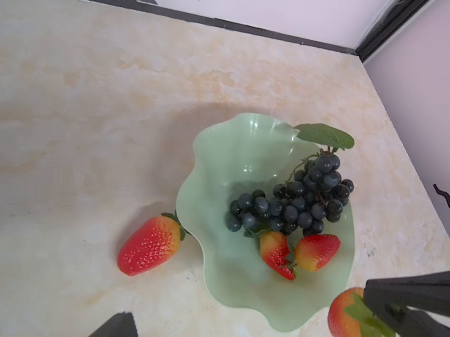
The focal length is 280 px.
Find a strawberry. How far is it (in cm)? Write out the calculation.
Location: (317, 248)
Edge pixels: (294, 253), (335, 253)
Span in pixels = 335 - 294 = 41 px
Actual span ≈ 4.8 cm
Distance from the camera = focal length × actual span / span in pixels = 280 × 4.8 / 41 = 32.8 cm
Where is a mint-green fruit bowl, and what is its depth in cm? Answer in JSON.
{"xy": [250, 151], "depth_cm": 36.7}
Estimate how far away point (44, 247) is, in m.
0.24
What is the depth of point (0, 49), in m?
0.29
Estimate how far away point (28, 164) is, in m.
0.26
